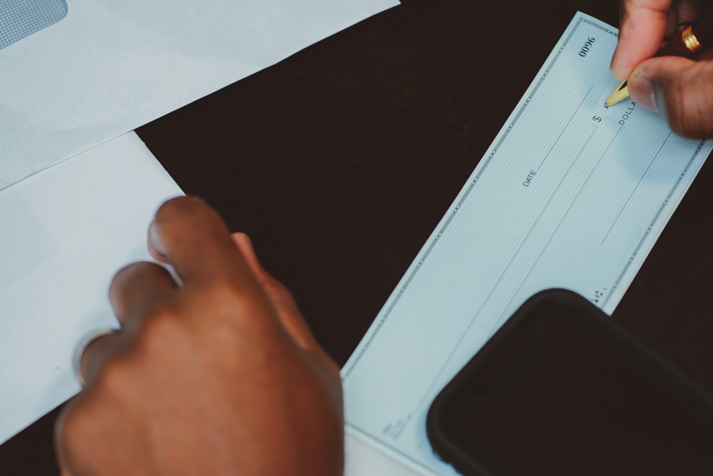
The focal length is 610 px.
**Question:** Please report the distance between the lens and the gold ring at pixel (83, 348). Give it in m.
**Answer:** Approx. 0.216 m.

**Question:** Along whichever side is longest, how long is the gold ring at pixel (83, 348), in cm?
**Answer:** Approx. 1.9 cm.

